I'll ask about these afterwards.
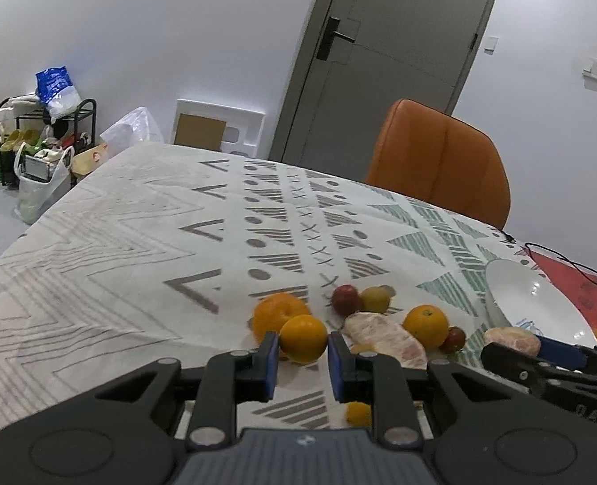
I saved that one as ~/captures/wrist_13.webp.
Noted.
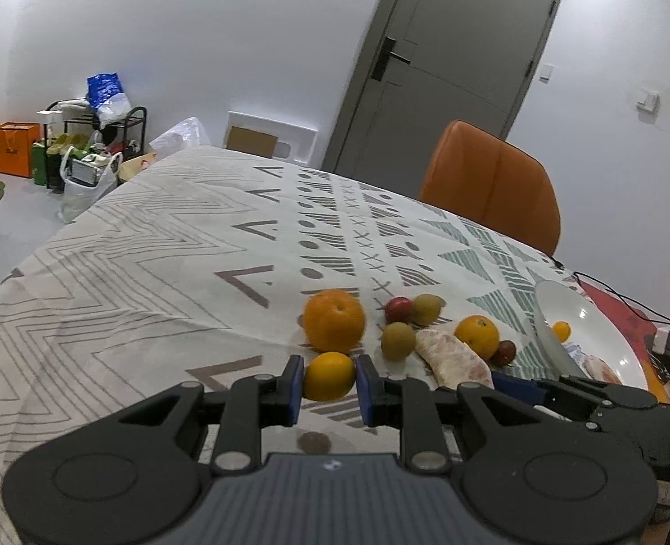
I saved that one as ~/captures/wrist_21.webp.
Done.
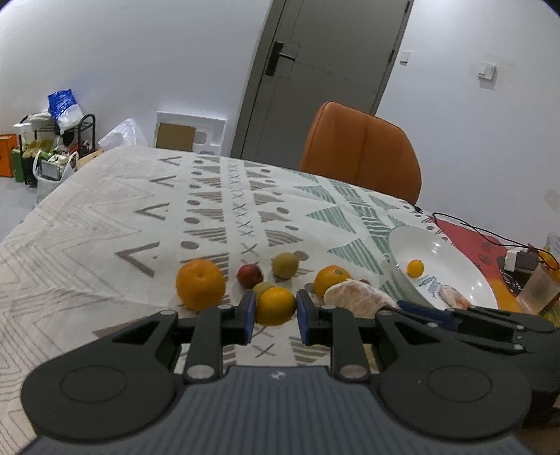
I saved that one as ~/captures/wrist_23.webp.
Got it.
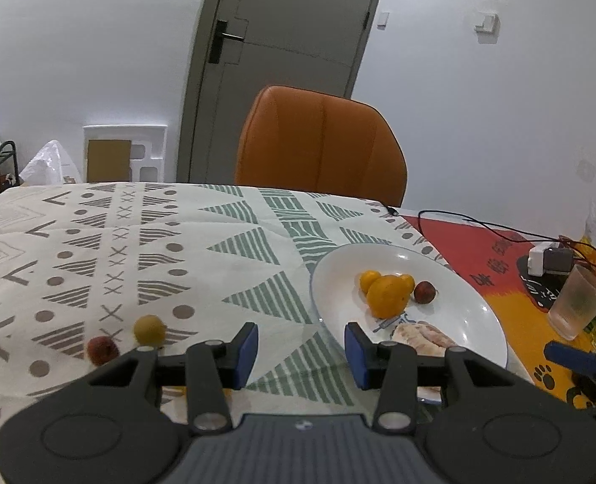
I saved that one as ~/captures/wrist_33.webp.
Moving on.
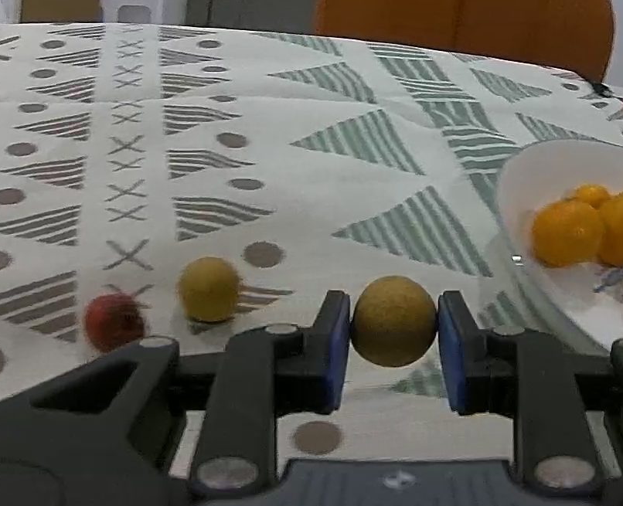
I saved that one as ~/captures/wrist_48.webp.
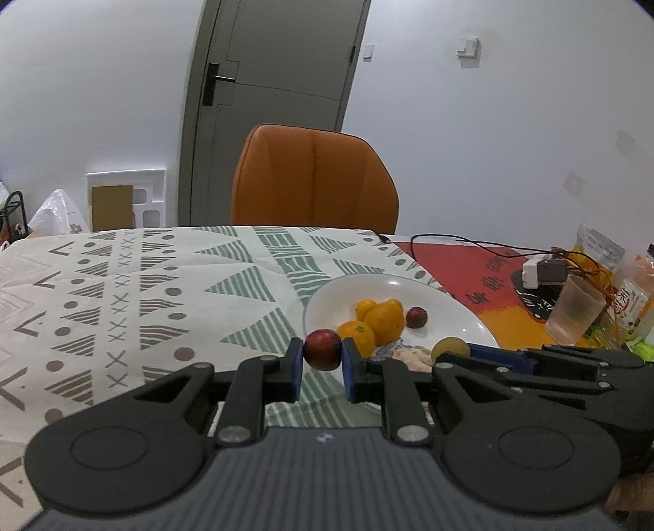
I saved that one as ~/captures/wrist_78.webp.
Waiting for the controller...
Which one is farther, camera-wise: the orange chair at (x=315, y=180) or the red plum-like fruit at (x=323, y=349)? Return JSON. {"value": "orange chair"}
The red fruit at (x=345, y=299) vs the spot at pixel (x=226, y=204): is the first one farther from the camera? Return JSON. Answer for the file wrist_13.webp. {"value": false}
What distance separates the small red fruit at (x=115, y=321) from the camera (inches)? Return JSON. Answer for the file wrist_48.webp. {"value_in": 8.1}
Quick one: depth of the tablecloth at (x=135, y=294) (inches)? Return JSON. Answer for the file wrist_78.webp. {"value_in": 11.3}
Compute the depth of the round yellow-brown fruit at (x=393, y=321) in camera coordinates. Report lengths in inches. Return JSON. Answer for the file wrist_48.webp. {"value_in": 5.3}
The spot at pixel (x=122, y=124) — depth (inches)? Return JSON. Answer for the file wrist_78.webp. {"value_in": 45.4}
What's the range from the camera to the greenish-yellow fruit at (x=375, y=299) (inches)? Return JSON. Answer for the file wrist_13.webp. {"value_in": 10.5}
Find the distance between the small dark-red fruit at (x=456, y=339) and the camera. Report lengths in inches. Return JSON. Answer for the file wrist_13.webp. {"value_in": 9.9}
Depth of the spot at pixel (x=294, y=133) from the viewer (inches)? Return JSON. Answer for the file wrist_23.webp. {"value_in": 64.7}
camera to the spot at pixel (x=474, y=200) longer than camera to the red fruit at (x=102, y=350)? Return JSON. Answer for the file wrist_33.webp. {"value": true}
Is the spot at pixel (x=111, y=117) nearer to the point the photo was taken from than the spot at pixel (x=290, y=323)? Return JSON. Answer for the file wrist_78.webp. {"value": false}
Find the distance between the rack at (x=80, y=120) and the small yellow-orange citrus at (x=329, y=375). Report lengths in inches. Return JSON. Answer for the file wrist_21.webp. {"value_in": 78.9}
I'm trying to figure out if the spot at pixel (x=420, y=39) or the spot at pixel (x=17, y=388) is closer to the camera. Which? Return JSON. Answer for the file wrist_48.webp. {"value": "spot at pixel (x=17, y=388)"}
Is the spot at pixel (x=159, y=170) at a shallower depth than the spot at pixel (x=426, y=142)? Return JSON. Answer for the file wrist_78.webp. {"value": false}
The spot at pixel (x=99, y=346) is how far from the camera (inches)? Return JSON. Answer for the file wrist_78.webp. {"value_in": 8.3}
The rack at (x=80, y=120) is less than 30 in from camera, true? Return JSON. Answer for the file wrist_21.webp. {"value": false}
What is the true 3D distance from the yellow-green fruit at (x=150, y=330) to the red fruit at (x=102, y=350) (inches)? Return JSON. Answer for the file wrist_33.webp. {"value_in": 1.6}
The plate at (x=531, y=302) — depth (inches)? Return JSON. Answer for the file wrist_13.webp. {"value_in": 14.2}
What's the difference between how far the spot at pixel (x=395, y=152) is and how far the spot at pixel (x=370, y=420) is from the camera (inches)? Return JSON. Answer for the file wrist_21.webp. {"value_in": 60.9}
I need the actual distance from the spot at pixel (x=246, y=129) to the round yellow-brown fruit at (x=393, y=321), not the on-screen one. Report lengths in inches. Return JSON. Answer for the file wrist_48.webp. {"value_in": 9.2}
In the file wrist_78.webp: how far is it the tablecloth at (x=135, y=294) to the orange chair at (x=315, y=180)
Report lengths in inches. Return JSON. {"value_in": 23.5}
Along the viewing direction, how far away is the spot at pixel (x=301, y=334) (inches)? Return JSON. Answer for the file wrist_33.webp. {"value_in": 10.3}
